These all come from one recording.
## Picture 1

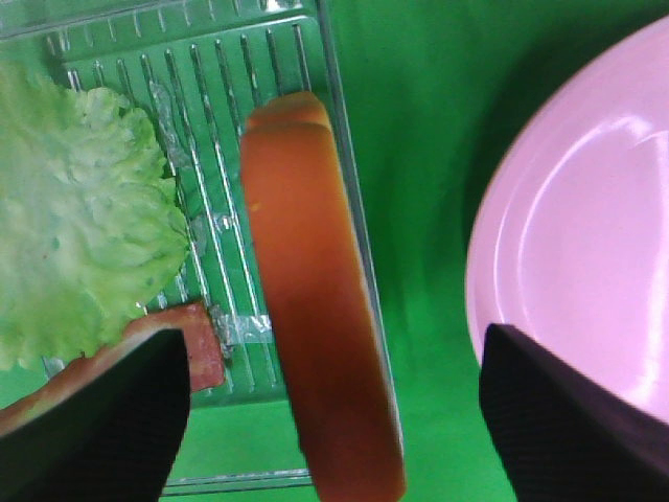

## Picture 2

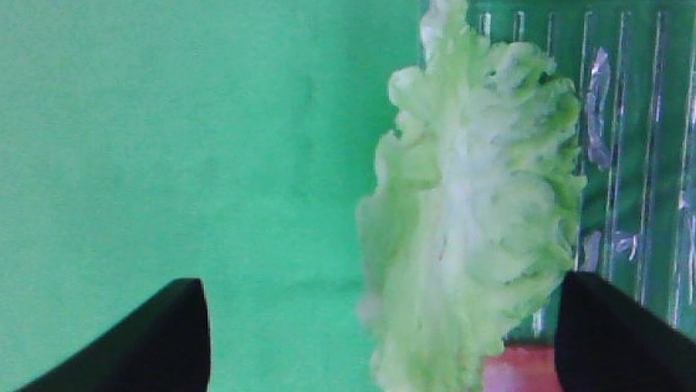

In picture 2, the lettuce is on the right.
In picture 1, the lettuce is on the left.
